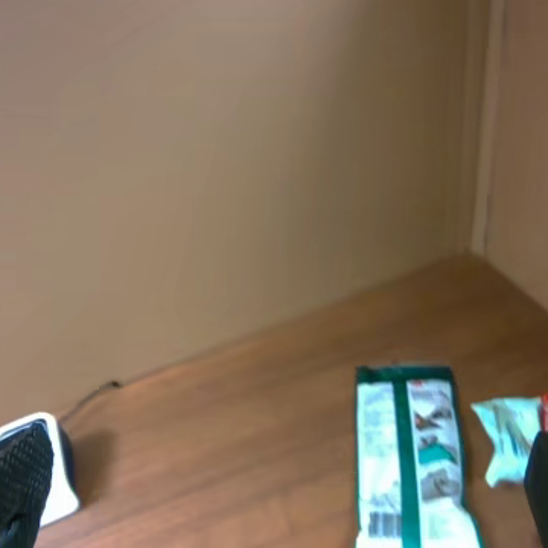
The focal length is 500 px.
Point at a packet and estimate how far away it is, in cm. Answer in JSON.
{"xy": [413, 516], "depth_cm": 55.2}
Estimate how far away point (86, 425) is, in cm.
76.2
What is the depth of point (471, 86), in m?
0.75
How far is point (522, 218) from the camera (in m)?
0.78
